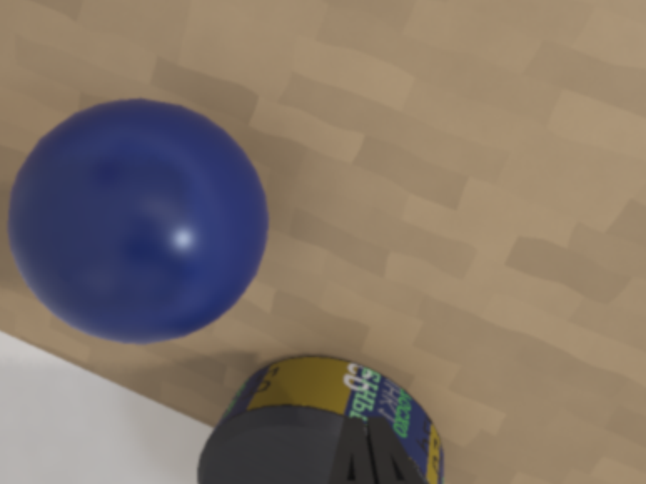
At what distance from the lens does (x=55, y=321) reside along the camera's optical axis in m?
0.218

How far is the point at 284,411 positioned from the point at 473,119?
0.104m

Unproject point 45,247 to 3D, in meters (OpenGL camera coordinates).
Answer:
(-0.061, -0.001, -0.116)

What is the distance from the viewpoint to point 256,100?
16.0 cm

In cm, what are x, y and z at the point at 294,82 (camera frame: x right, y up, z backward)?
(-0.8, 4.7, -15.5)

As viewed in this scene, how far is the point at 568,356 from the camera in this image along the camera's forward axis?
0.548ft

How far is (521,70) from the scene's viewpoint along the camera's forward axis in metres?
0.138

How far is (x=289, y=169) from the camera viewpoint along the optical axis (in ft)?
0.545

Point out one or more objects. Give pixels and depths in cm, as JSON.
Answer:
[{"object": "ball", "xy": [137, 221], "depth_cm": 11.4}, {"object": "can", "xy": [296, 446], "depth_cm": 16.3}]

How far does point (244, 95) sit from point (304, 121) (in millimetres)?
20

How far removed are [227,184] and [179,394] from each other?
123 millimetres

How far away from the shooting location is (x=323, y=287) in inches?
7.08

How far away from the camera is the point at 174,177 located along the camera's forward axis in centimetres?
11.8

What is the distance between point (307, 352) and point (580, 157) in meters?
0.111

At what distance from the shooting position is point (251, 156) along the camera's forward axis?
6.60 inches
